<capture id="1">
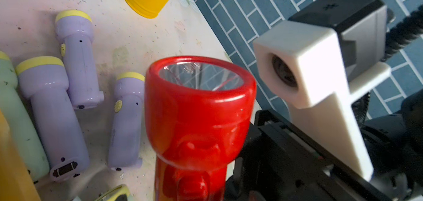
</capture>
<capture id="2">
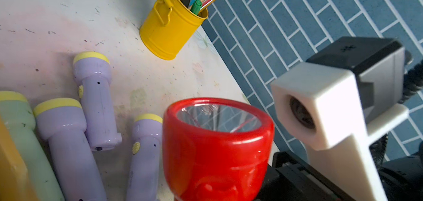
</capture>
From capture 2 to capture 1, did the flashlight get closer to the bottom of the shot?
no
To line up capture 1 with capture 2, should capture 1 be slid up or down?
down
